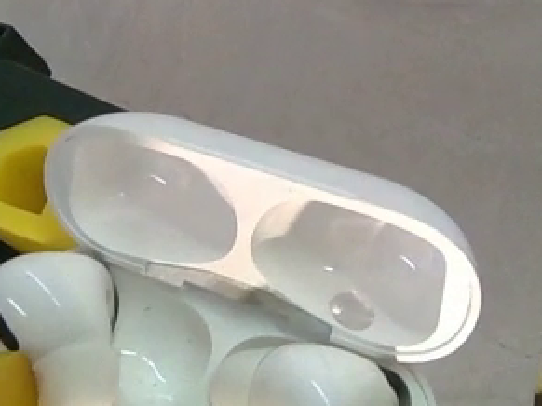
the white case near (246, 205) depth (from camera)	9.4 cm
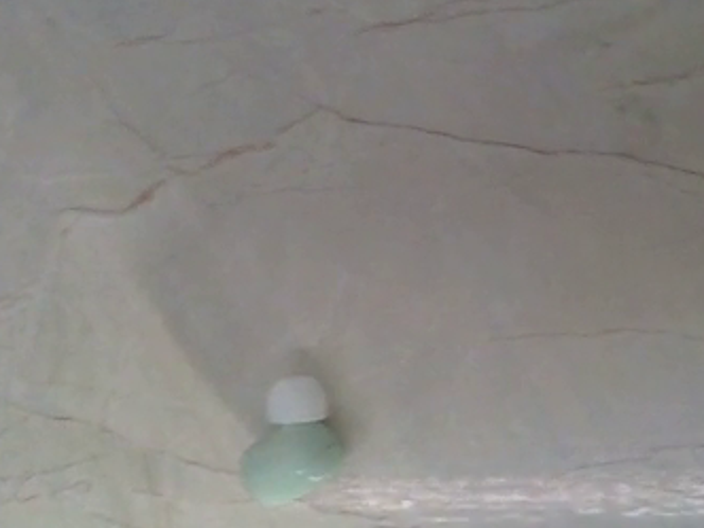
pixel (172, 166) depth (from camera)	17.7 cm
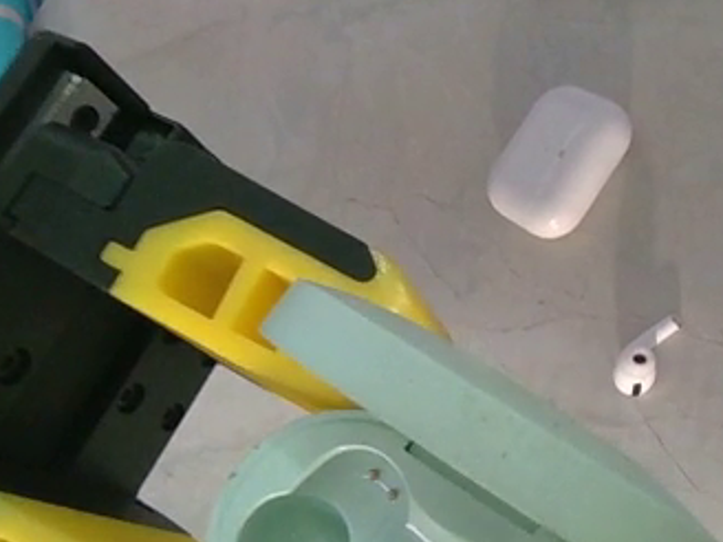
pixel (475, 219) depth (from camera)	36.9 cm
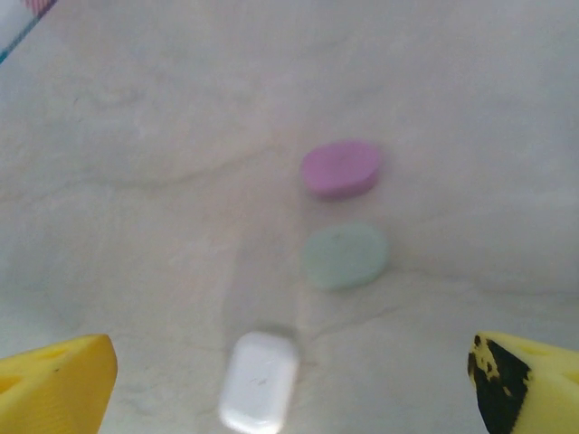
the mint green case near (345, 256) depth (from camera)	23.4 cm
